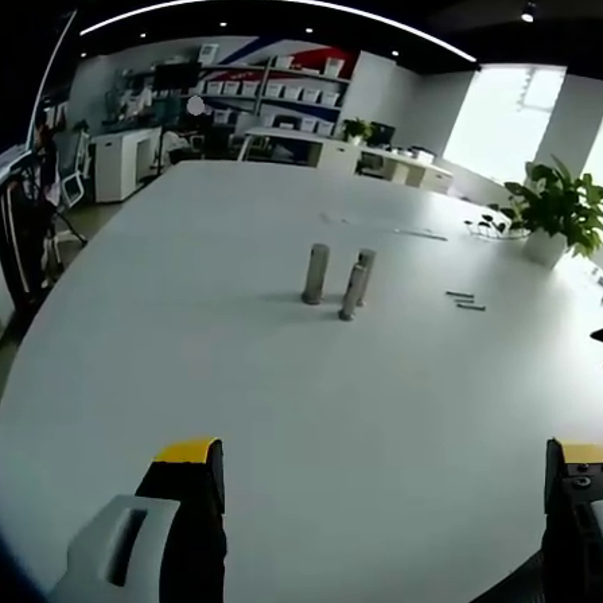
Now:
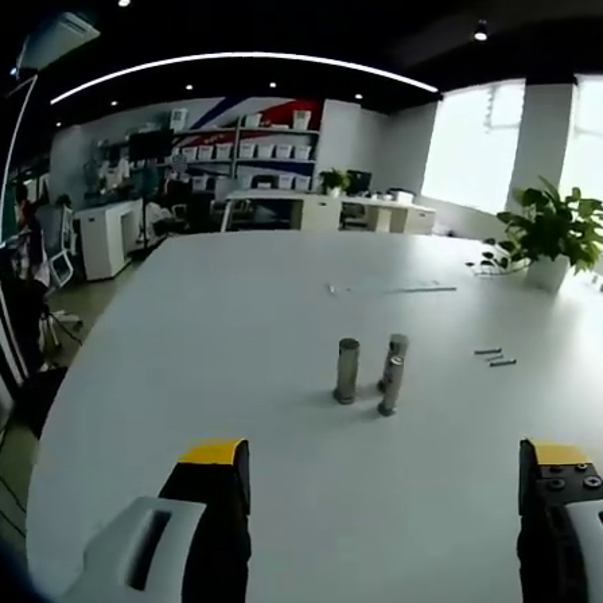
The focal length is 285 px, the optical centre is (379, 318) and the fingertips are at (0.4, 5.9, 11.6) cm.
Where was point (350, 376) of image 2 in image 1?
[318, 281]
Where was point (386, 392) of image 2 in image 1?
[347, 298]
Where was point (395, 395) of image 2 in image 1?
[354, 301]
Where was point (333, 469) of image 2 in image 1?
[282, 353]
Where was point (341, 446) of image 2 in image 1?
[295, 336]
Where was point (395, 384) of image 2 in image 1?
[355, 290]
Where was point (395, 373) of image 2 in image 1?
[356, 278]
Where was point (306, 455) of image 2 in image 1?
[261, 339]
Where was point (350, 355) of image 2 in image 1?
[319, 258]
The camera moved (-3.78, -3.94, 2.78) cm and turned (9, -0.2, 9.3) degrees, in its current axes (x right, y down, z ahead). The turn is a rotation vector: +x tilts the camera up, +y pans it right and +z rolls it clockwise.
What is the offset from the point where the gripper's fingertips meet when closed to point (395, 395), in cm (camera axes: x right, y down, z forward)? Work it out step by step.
Match in image 1: (354, 301)
Lens distortion: small
Corrected for the turn = (354, 301) rotated by (-9, 0.2, -9.3) degrees = (356, 350)
Disparity in y = 350 - 395 = -45 px
Pixels from centre = 350 - 318 = 32 px
Depth = (focal length · move down - pixels from centre · move ahead) / disparity = (285 · (-3.94) - 32 · 2.78) / (-45) = (-1122.9 - 88.96) / (-45) = -1211.86 / (-45) = 26.9 cm
Right of the camera = (x - centre x) · depth / focal length = (395 - 379) · 26.9 / 285 = 1.5 cm
Down from the camera = (y - centre y) · depth / focal length = (395 - 318) · 26.9 / 285 = 7.3 cm
From the fingertips = (right, down, depth) - fingertips = (1.5, 7.3, 26.9) - (0.4, 5.9, 11.6) = (1.1, 1.4, 15.3) cm
Between the fingers? no
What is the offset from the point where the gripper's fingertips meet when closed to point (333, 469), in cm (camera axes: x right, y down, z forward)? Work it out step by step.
Match in image 1: (282, 353)
Lens distortion: too large to triangulate
Depth ≈ 20.6 cm
Right of the camera ≈ -3.8 cm
Down from the camera ≈ 12.2 cm
From the fingertips = (right, down, depth) - fingertips = (-3.8, 12.2, 20.6) - (0.4, 5.9, 11.6) = (-4.2, 6.3, 9.0) cm
Between the fingers? no
